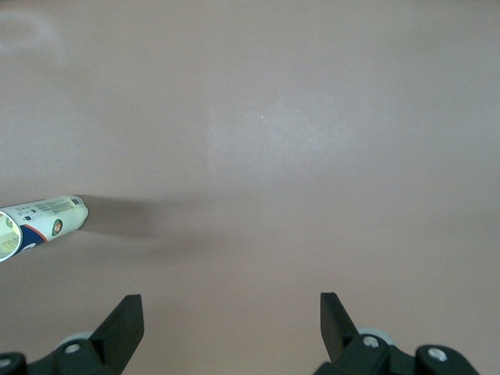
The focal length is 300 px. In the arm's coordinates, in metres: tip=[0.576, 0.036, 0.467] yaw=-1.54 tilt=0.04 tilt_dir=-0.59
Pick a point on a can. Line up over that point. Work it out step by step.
Can: at (32, 224)
Going straight down, the gripper lands at: (238, 199)
Gap right in the image ≈ -0.301 m
Gap up in the image ≈ -0.011 m
Image right, in the arm's axes = (cos(yaw), sin(yaw)) = (cos(-1.54), sin(-1.54)) = (0.031, -1.000)
Image up, in the arm's axes = (-sin(yaw), cos(yaw)) = (1.000, 0.031)
Move = gap right × image right + gap up × image up = -0.301 × (0.031, -1.000) + (-0.011) × (1.000, 0.031) = (-0.020, 0.301) m
Goal = tip + move = (0.576, 0.036) + (-0.020, 0.301) = (0.556, 0.337) m
Length of the move = √((-0.020)² + 0.301²) = 0.302 m
Lined up to begin with (within 0.02 m)? 0.302 ≥ 0.02, so no
